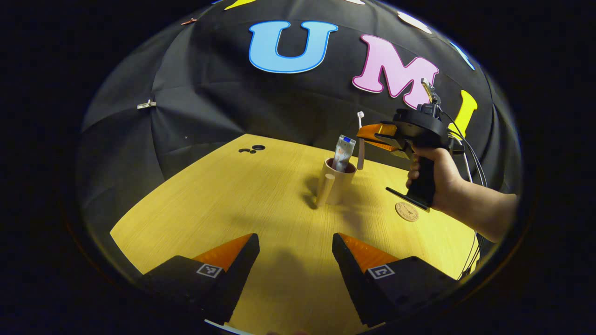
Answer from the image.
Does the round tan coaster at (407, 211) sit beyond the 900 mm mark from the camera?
No

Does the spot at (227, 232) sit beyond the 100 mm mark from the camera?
Yes

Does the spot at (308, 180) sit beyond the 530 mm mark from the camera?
No

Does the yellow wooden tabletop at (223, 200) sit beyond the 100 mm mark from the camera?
Yes

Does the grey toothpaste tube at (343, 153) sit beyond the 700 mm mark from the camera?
No

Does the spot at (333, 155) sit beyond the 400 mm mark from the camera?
Yes

